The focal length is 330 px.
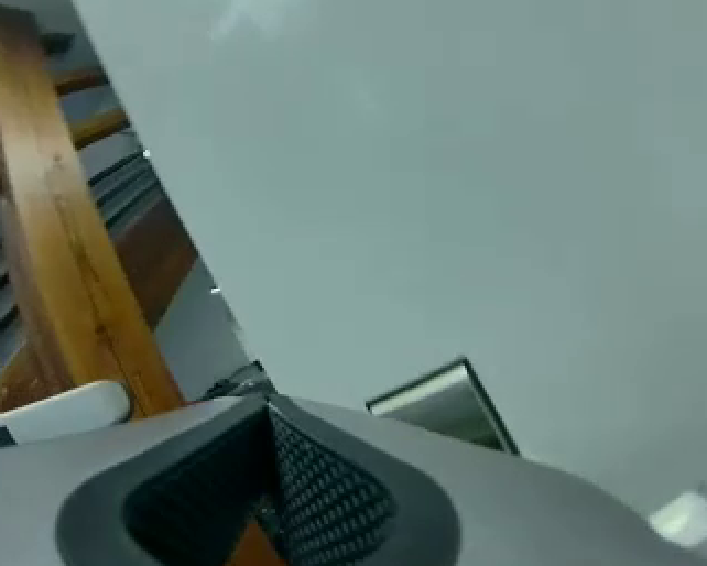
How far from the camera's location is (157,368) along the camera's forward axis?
46.4 centimetres

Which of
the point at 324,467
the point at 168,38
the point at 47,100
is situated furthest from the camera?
the point at 47,100

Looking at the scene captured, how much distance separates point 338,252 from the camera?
213 millimetres

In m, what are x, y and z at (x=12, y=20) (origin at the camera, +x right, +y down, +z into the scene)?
(-0.887, -0.693, 0.424)

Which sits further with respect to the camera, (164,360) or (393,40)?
(164,360)

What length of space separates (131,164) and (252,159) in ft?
10.22

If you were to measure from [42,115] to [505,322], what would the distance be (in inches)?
33.33

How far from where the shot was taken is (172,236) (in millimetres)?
831

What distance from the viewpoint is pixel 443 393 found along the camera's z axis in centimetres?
20.6

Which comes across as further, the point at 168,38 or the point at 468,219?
the point at 168,38

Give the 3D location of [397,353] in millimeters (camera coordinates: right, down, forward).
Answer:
(28, 45, 214)

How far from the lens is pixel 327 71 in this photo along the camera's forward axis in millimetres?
192

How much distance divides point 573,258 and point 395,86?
0.14 metres

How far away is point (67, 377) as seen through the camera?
35.9cm

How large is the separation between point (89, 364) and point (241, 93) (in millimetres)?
419

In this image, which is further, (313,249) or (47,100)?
(47,100)

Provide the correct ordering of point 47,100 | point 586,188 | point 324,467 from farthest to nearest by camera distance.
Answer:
1. point 47,100
2. point 586,188
3. point 324,467

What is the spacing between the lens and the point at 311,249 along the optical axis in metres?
0.22

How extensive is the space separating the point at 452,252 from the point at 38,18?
126.9 centimetres

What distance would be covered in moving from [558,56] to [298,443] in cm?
22.9

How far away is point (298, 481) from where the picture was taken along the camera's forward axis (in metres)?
0.09

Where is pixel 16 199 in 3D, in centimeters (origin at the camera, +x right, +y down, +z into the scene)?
(-53.6, -12.1, 35.5)

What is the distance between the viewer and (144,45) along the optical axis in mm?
223
